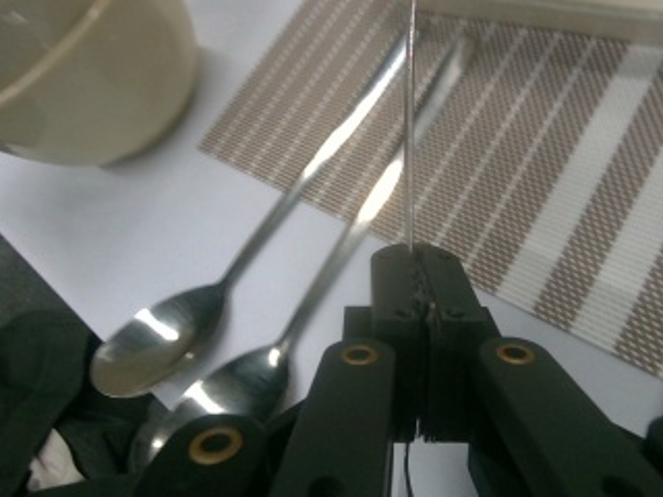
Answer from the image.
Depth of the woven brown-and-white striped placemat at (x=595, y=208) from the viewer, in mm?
Roughly 129 mm
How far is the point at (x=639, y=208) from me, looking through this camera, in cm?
Roughly 12.4 cm
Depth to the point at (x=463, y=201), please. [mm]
Roughly 148 mm
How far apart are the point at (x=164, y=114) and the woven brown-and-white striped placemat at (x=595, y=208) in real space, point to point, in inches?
Roughly 7.2 in
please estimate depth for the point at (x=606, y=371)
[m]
Roughly 0.113 m
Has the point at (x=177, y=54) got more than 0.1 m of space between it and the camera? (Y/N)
Y
